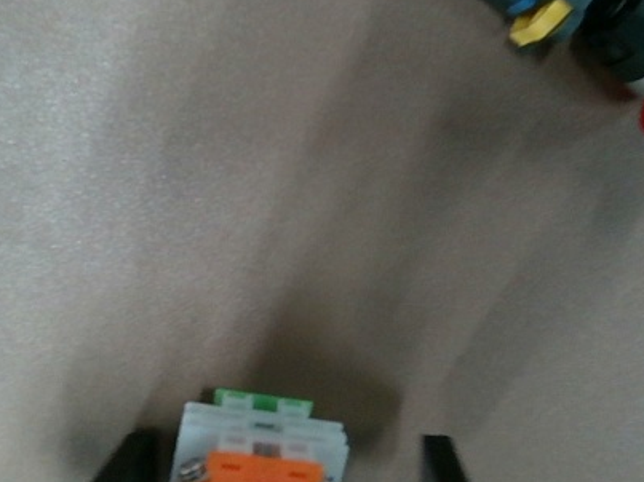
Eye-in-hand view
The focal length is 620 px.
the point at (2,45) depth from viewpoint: 13.2 centimetres
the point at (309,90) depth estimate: 14.1 centimetres
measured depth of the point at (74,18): 13.2 centimetres
